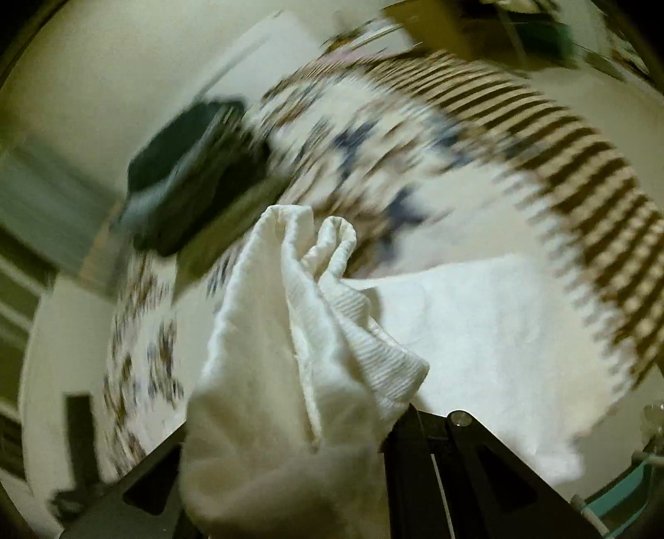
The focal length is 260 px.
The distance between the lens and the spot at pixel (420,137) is 0.326 m.
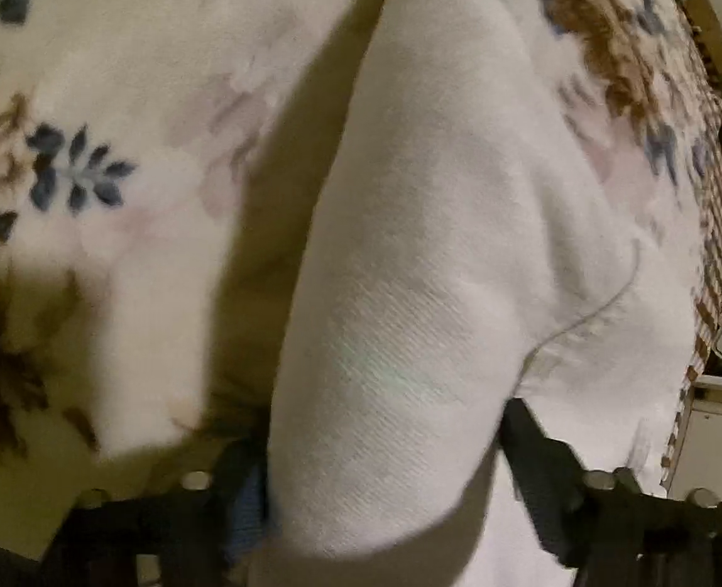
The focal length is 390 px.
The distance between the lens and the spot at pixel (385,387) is 0.088 m.
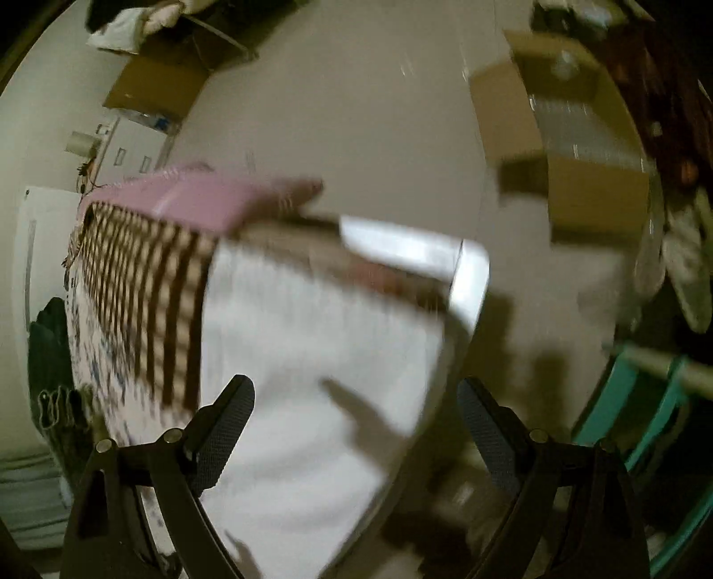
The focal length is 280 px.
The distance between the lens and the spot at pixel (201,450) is 0.064 m.
